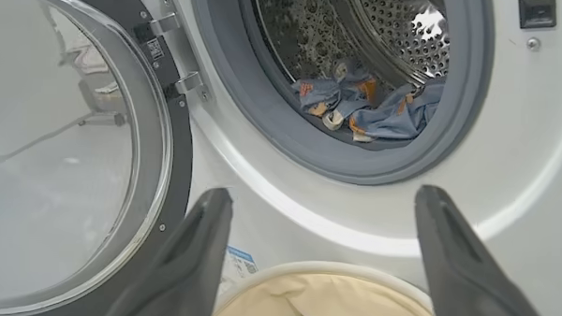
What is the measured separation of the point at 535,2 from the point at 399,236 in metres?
0.28

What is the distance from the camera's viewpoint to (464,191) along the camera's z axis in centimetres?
40.2

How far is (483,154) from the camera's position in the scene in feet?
1.21

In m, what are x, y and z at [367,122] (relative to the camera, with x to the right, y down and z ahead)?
(0.102, -0.043, 0.536)

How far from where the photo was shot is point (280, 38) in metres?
0.58

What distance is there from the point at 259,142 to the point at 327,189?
107 mm

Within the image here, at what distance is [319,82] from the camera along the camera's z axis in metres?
0.57

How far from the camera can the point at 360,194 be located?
0.51 meters

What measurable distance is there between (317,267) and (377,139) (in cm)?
16.8

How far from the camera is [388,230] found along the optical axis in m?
0.49

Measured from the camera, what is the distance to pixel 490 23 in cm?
31.0

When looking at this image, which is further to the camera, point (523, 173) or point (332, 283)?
point (332, 283)

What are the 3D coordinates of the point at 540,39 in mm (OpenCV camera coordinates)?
(175, -80, 290)

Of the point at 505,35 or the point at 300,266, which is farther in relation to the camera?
the point at 300,266

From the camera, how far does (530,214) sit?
0.34 meters

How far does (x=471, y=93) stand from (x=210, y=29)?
0.31 m

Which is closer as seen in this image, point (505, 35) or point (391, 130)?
point (505, 35)

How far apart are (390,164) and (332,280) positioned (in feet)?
0.55

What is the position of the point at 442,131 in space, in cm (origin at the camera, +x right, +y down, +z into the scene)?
(13.8, -2.3, 38.3)

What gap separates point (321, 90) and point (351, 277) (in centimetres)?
22.5

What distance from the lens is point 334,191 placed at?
1.747ft
